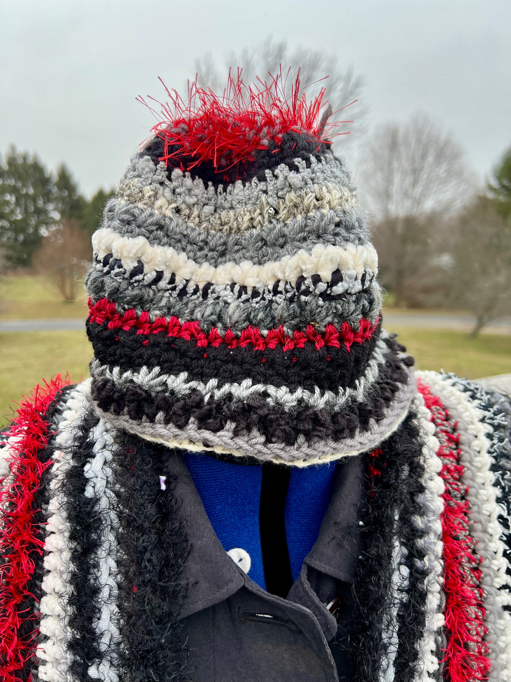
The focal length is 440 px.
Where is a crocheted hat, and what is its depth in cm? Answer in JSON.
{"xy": [242, 286], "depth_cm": 31.3}
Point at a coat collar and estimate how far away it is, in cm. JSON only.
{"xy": [226, 573], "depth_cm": 34.1}
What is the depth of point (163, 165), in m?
0.311
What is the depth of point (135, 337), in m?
0.304
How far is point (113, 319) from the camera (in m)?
0.310
